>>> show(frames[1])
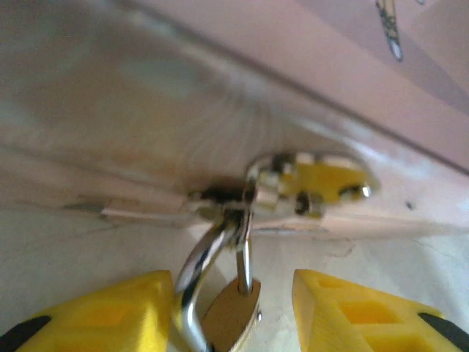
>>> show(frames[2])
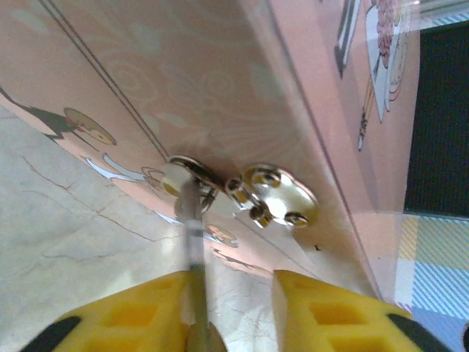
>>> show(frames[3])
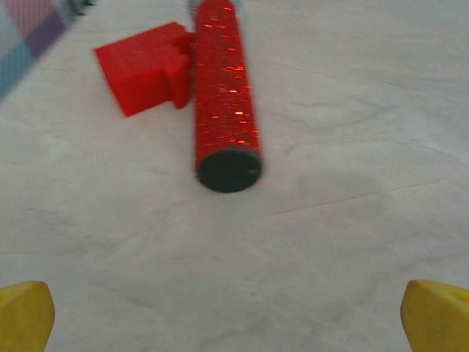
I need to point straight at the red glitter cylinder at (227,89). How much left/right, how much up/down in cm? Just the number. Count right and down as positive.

[0.2, -2.1]

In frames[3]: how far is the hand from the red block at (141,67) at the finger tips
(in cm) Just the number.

20.8

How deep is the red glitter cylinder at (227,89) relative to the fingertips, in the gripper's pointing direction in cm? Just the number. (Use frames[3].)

15.3

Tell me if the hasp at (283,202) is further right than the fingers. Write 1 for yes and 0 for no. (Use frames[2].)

1

